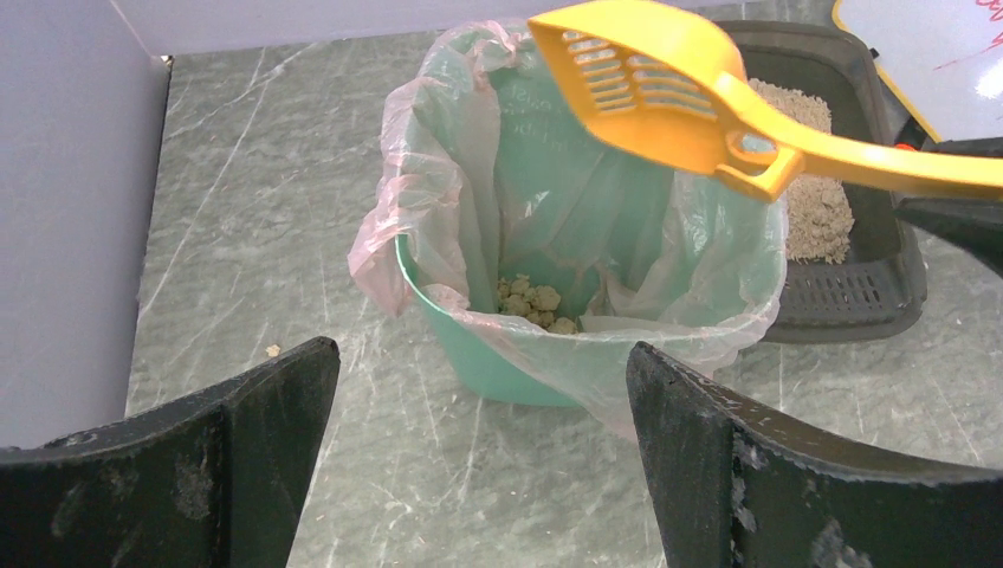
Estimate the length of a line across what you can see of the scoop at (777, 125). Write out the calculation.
Real size ≈ 18.5 cm
Edge pixels: (533, 36), (974, 197)
Apparent size = √((974 - 533)² + (197 - 36)²) = 469 px
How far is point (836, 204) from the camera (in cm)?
57.0
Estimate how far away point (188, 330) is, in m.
0.513
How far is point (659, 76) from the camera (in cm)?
23.7
